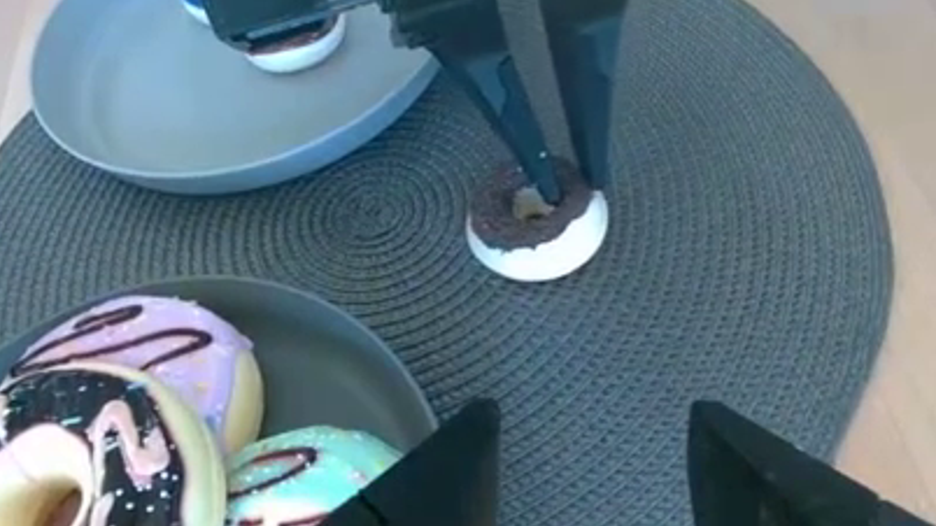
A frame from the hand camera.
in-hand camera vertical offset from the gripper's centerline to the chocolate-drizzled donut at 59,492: 5.2 cm down.
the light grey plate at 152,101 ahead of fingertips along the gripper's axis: 24.9 cm.
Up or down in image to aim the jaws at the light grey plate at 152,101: Up.
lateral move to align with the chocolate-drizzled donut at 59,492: 13.0 cm to the left.
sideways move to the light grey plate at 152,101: 17.8 cm to the left.
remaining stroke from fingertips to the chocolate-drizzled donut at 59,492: 6.8 cm.
